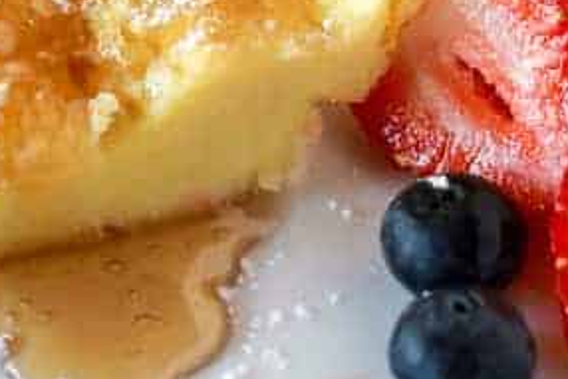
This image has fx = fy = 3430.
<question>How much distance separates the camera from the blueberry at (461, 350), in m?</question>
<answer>0.348 meters</answer>
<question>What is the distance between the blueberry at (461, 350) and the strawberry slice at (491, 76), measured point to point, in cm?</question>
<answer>3.7 centimeters</answer>
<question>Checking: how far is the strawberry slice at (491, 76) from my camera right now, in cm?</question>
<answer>37.2 centimeters</answer>
